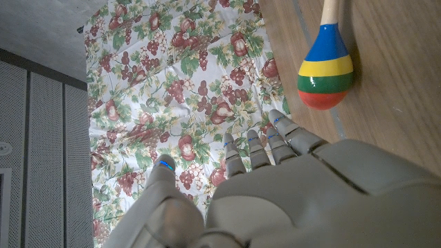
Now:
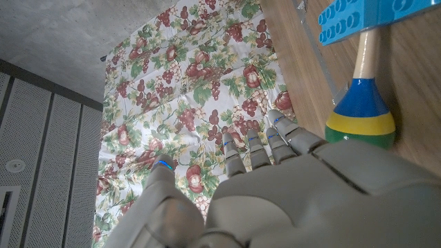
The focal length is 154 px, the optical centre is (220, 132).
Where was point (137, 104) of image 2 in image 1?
[123, 78]
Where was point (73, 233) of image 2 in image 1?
[72, 210]
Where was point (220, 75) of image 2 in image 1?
[207, 44]
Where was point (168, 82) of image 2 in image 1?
[154, 53]
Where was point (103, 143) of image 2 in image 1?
[92, 119]
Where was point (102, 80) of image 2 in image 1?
[81, 55]
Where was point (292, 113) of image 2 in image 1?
[278, 80]
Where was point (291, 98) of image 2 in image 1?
[278, 66]
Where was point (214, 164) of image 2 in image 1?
[205, 133]
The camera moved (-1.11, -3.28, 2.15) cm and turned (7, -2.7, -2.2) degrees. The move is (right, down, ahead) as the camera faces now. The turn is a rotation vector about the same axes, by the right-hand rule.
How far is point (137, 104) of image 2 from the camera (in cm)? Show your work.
Match in image 1: (123, 78)
Lens distortion: small, but non-square pixels can throw off triangulation
Depth ≈ 74.0 cm
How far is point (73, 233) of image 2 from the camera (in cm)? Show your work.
Match in image 1: (72, 210)
Lens distortion: small, but non-square pixels can throw off triangulation
Depth ≈ 107.3 cm
